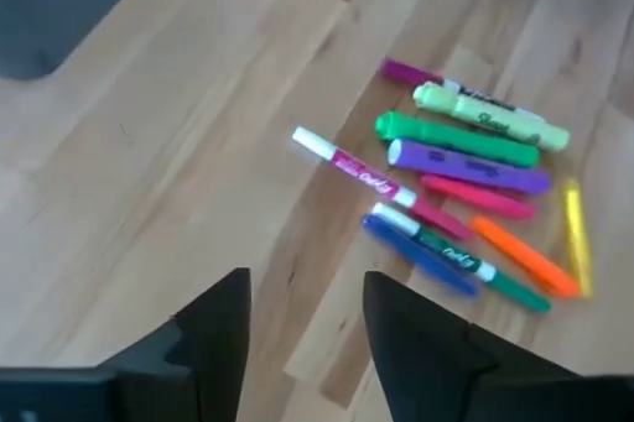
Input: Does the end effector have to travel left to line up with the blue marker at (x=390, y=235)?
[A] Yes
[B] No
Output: [B]
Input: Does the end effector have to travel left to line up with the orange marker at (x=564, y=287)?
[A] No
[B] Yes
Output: [A]
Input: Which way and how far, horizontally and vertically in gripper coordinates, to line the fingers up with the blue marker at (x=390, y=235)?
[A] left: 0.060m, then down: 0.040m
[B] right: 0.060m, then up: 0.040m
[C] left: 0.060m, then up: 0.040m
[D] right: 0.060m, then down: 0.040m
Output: [D]
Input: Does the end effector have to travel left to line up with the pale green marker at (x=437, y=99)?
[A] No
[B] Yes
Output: [A]
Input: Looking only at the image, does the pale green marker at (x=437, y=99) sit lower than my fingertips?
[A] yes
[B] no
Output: [B]
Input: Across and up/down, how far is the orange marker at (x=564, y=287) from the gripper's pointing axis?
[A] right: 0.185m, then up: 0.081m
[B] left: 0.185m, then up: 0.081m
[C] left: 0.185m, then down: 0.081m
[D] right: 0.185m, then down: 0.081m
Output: [D]
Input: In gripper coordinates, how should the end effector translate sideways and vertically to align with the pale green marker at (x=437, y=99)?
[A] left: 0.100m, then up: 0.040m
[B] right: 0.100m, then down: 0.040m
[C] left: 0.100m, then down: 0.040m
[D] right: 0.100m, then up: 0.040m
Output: [D]
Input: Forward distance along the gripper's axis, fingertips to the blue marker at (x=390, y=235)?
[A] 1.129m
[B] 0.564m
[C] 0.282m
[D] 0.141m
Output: [D]
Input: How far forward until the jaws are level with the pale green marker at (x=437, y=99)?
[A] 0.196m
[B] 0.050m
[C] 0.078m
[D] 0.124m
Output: [A]
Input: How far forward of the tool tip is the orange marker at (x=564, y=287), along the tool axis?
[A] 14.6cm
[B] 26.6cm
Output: [A]
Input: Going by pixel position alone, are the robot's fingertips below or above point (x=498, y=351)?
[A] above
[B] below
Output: [A]
